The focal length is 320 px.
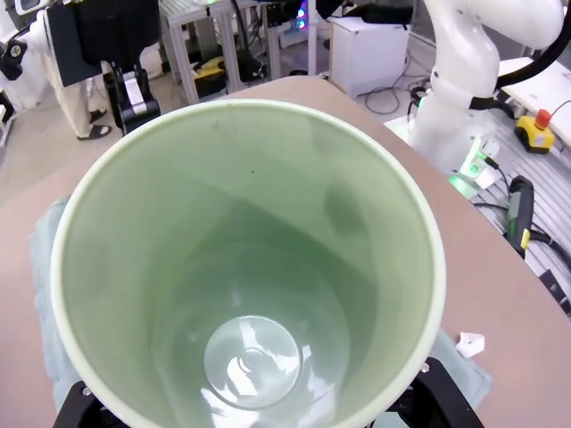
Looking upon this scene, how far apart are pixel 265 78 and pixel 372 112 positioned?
726mm

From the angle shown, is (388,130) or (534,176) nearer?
(388,130)

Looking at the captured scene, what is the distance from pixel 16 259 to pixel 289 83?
0.491 m

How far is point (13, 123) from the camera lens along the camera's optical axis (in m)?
2.382

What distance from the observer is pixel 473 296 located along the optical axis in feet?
0.875

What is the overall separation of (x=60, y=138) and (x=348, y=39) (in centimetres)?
217.5

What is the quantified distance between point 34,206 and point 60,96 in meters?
1.826

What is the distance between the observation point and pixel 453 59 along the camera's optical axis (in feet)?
1.294

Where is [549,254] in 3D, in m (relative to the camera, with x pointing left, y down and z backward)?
(-0.488, 0.060, -0.434)

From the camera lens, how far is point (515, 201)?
0.462 m

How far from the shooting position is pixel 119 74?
0.209 meters

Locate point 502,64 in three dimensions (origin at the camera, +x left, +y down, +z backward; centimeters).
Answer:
(-68.9, -48.2, -73.9)

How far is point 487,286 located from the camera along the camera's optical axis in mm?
270

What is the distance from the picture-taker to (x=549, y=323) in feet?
0.772

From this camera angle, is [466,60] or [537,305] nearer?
[537,305]

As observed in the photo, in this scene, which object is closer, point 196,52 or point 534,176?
point 534,176

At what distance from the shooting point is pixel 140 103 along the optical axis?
20.9 centimetres
